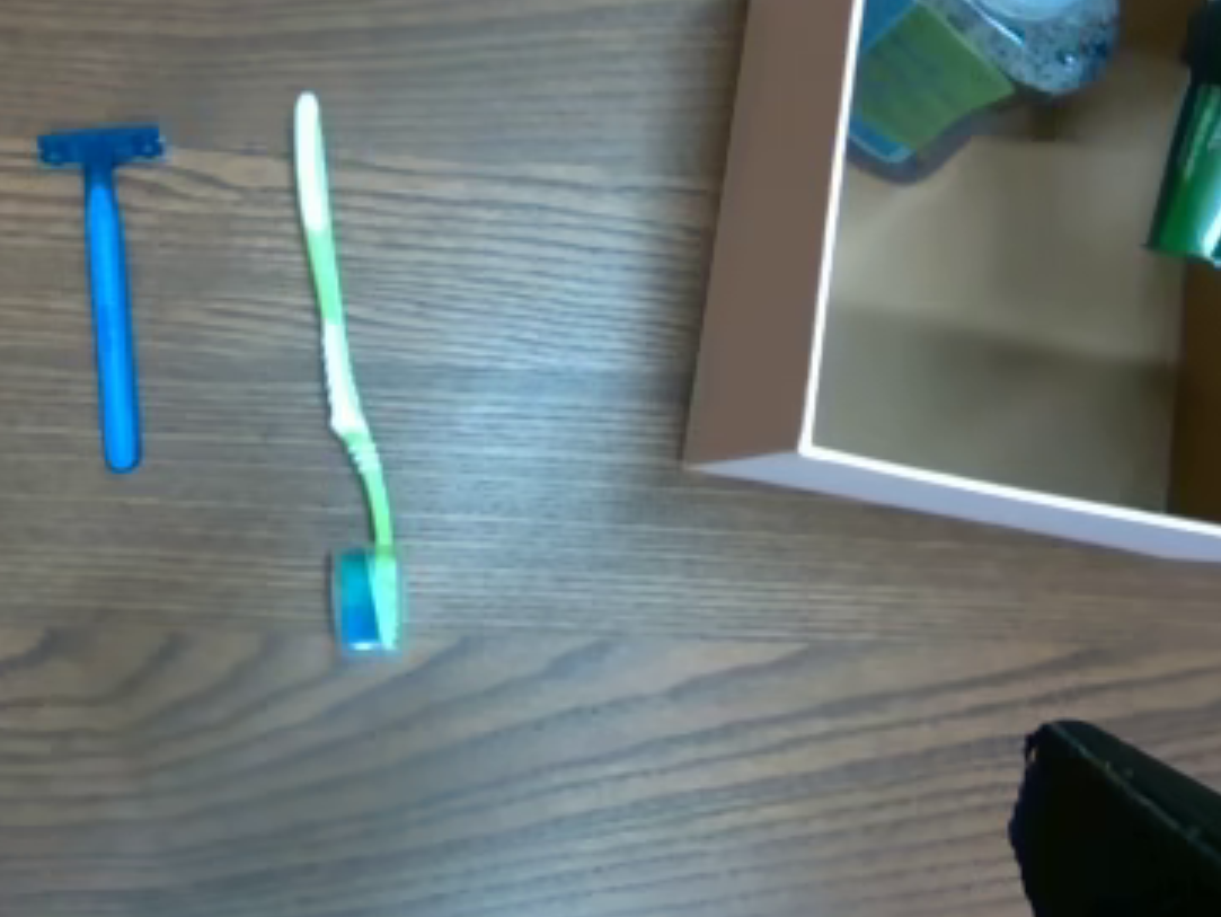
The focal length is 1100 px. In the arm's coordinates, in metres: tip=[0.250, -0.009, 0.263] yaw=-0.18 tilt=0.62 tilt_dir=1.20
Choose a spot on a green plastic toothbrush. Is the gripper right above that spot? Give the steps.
Green plastic toothbrush: at (366, 570)
Spot straight below the gripper: (375, 593)
Gap right in the image ≈ -0.002 m
Gap up in the image ≈ 0.008 m
Image right, in the arm's axes = (cos(yaw), sin(yaw)) = (cos(-0.18), sin(-0.18)) = (0.984, -0.179)
Image up, in the arm's axes = (-sin(yaw), cos(yaw)) = (0.179, 0.984)
Move = gap right × image right + gap up × image up = -0.002 × (0.984, -0.179) + 0.008 × (0.179, 0.984) = (-0.001, 0.008) m
New position = tip + move = (0.250, -0.009) + (-0.001, 0.008) = (0.249, -0.001) m
Length of the move = √((-0.001)² + 0.008²) = 0.008 m
Lined up (within 0.02 m)? 0.008 < 0.02, so yes
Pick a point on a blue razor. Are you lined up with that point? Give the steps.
Blue razor: at (96, 150)
Spot straight below the gripper: (375, 593)
Gap right in the image ≈ -0.096 m
Gap up in the image ≈ 0.145 m
Image right, in the arm's axes = (cos(yaw), sin(yaw)) = (cos(-0.18), sin(-0.18)) = (0.984, -0.179)
Image up, in the arm's axes = (-sin(yaw), cos(yaw)) = (0.179, 0.984)
Move = gap right × image right + gap up × image up = -0.096 × (0.984, -0.179) + 0.145 × (0.179, 0.984) = (-0.069, 0.160) m
New position = tip + move = (0.250, -0.009) + (-0.069, 0.160) = (0.181, 0.151) m
Length of the move = √((-0.069)² + 0.160²) = 0.174 m
Lined up (within 0.02 m)? 0.174 ≥ 0.02, so no
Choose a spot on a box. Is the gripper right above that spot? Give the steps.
Box: at (982, 367)
Spot straight below the gripper: (375, 593)
Gap right in the image ≈ 0.220 m
Gap up in the image ≈ 0.081 m
Image right, in the arm's axes = (cos(yaw), sin(yaw)) = (cos(-0.18), sin(-0.18)) = (0.984, -0.179)
Image up, in the arm's axes = (-sin(yaw), cos(yaw)) = (0.179, 0.984)
Move = gap right × image right + gap up × image up = 0.220 × (0.984, -0.179) + 0.081 × (0.179, 0.984) = (0.231, 0.040) m
New position = tip + move = (0.250, -0.009) + (0.231, 0.040) = (0.481, 0.031) m
Length of the move = √(0.231² + 0.040²) = 0.234 m
Lined up (within 0.02 m)? 0.234 ≥ 0.02, so no
